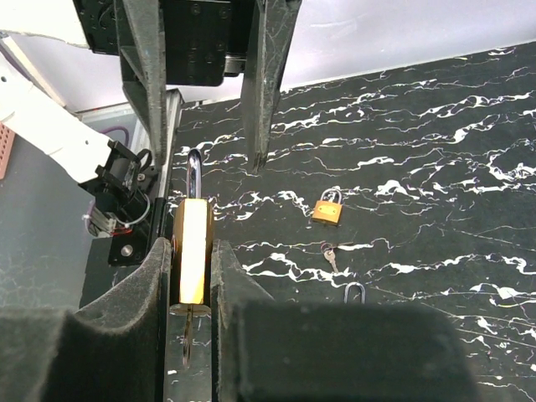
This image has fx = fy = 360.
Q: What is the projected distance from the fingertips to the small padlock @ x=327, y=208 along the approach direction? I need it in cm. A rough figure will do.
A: 25 centimetres
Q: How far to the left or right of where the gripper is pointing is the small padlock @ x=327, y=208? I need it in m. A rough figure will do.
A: right 0.18 metres
